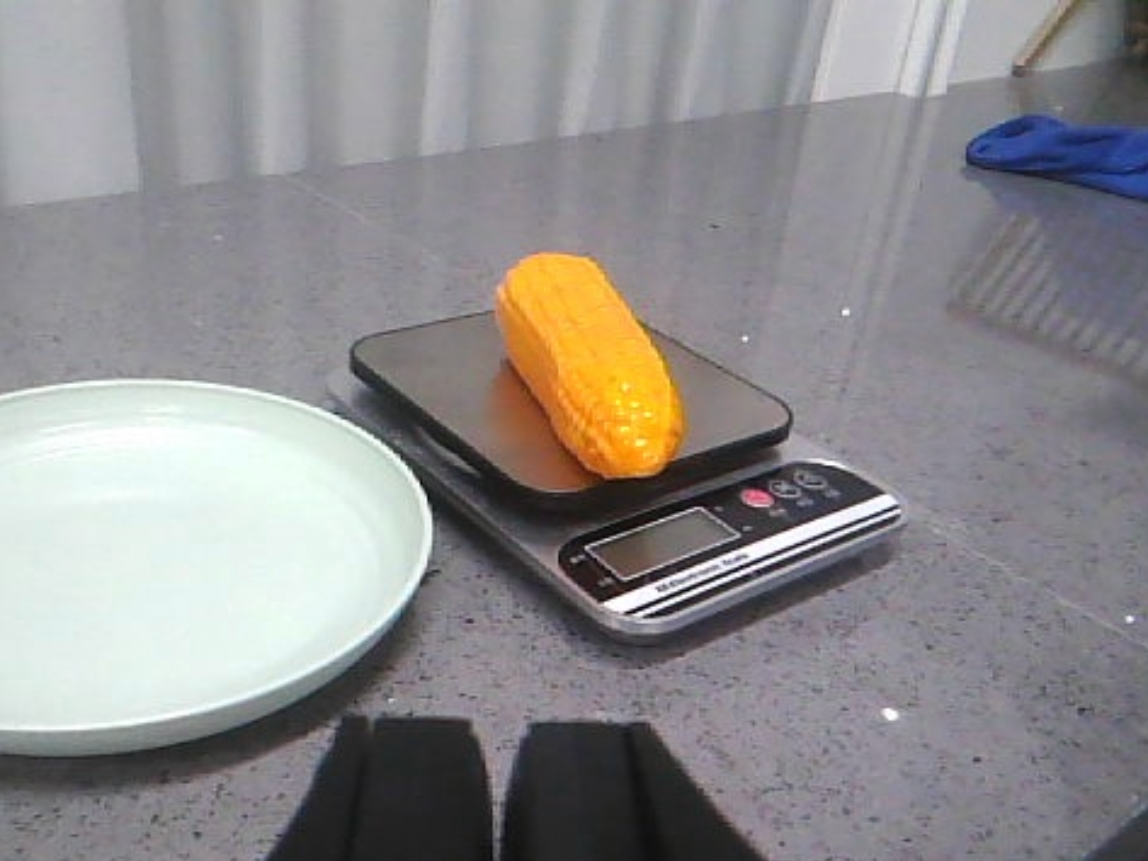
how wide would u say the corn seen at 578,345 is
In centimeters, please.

Something like 4.5 centimeters.

